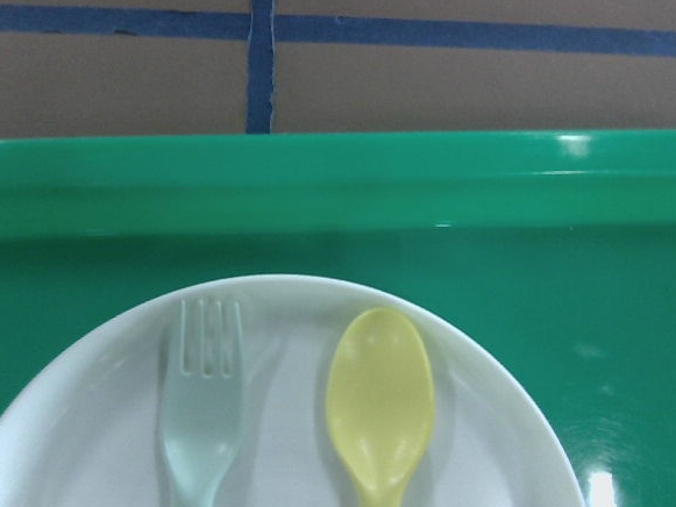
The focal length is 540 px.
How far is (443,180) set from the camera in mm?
156

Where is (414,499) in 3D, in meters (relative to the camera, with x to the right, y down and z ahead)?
(0.024, 0.078, 0.171)

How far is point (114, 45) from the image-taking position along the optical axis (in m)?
0.19

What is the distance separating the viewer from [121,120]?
0.611 ft

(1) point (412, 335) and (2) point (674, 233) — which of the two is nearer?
(1) point (412, 335)

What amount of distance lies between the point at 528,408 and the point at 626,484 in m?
0.05

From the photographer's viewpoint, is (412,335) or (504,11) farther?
(504,11)

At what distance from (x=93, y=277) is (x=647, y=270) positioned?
0.618 feet

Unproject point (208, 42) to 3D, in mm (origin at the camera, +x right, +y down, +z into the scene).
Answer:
(-45, -74, 189)

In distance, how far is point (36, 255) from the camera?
17.8 cm

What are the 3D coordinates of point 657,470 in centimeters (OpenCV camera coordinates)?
(10.9, 7.4, 18.1)

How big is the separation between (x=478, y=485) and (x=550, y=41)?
157 millimetres

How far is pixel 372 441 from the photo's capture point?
0.17 meters

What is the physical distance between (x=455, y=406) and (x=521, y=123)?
10.2 cm

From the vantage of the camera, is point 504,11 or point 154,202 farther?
point 504,11

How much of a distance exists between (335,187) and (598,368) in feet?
0.36

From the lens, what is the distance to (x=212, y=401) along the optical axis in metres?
0.17

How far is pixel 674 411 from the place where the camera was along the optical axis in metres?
0.18

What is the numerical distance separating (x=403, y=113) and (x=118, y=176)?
9.7 cm

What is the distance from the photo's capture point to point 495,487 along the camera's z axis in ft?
0.56

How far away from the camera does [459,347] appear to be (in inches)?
6.38
